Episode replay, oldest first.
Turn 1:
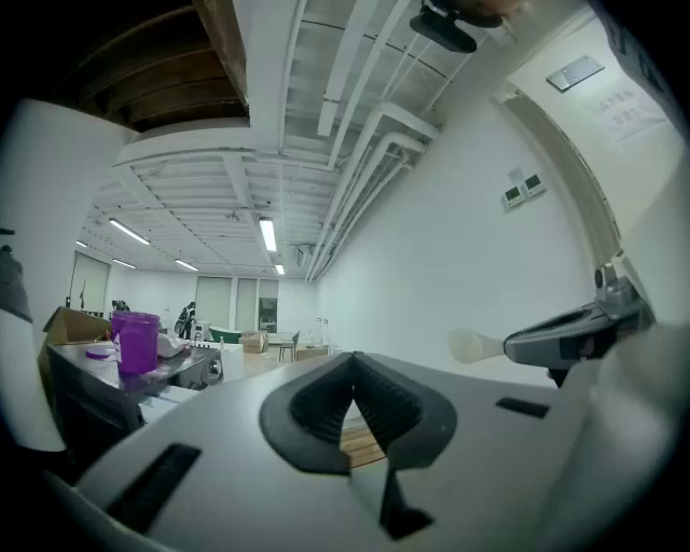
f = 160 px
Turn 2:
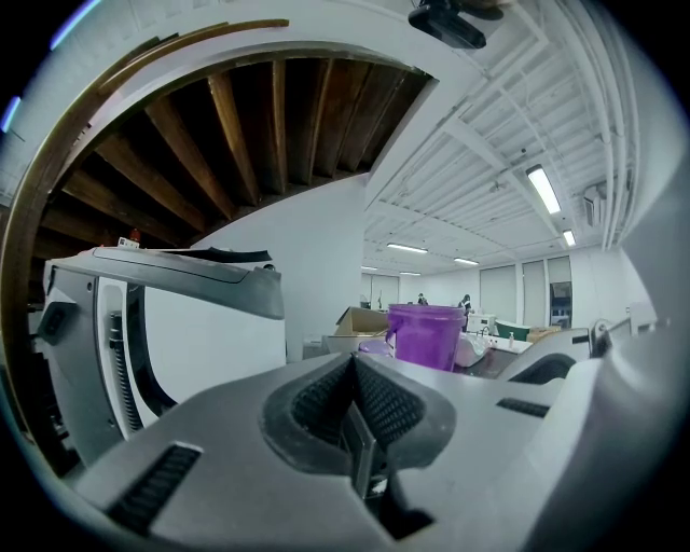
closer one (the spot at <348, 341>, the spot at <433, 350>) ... The spot at <433, 350>
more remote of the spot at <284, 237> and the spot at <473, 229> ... The spot at <473, 229>
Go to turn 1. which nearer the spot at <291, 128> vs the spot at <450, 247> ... The spot at <450, 247>
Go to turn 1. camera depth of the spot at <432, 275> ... 101 cm
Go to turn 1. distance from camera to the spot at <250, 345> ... 415 cm
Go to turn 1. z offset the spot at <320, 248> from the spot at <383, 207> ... 150 cm
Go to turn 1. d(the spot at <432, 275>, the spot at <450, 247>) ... 22 cm
